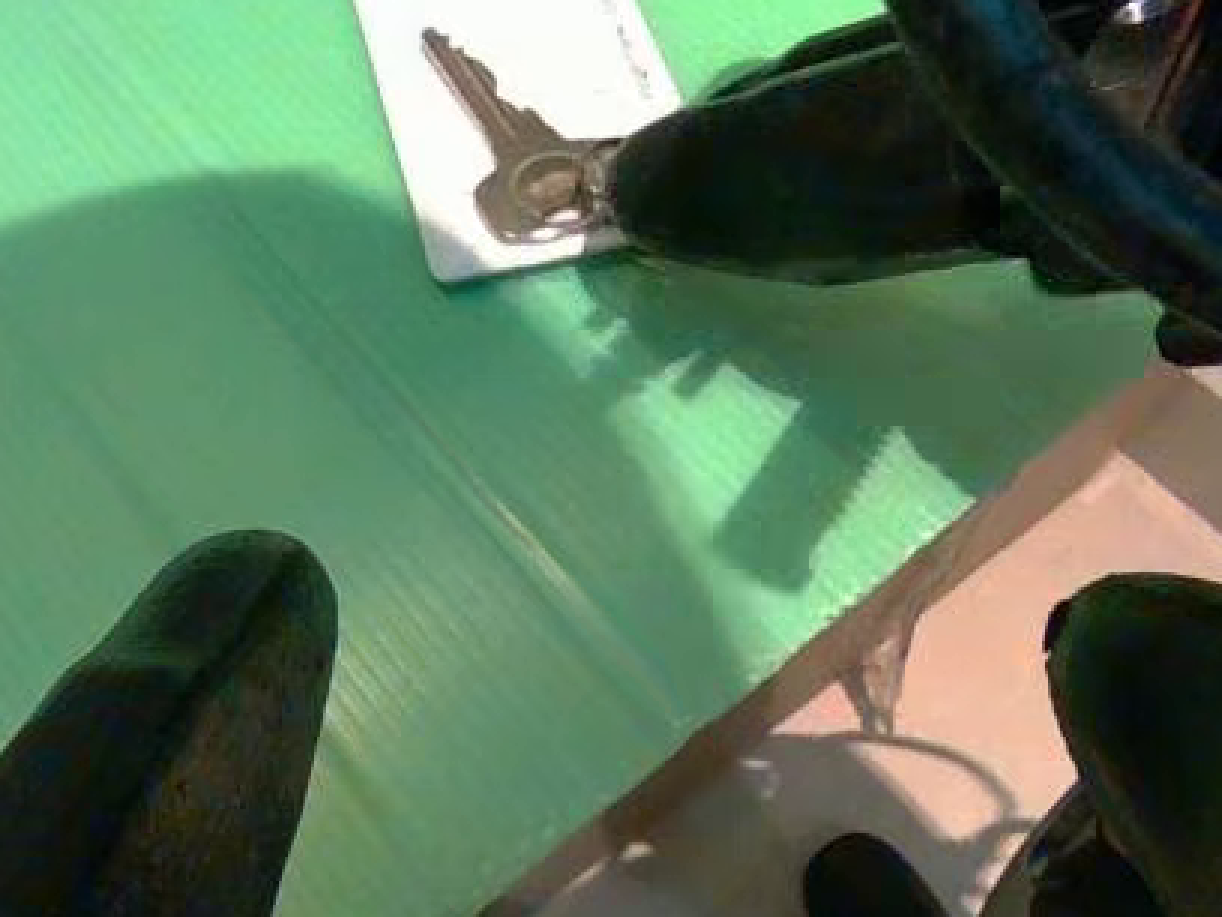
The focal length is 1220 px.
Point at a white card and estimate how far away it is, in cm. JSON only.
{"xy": [540, 10], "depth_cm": 21.7}
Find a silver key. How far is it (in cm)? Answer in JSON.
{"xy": [534, 199], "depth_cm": 19.6}
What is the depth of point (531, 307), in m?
0.188
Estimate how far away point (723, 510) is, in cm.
17.3
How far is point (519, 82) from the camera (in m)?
0.208
